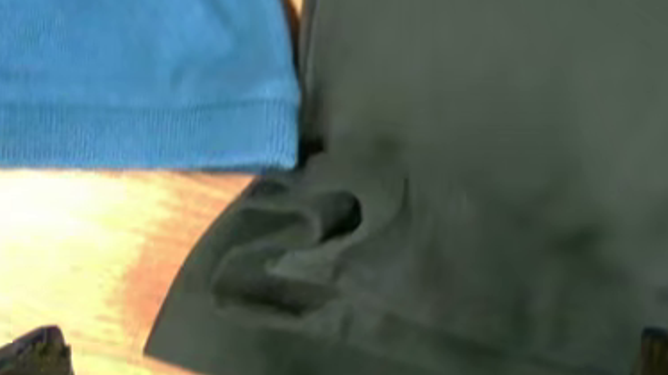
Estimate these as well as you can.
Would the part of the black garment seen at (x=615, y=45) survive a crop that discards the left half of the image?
yes
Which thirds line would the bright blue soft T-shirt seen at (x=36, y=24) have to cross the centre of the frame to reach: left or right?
right
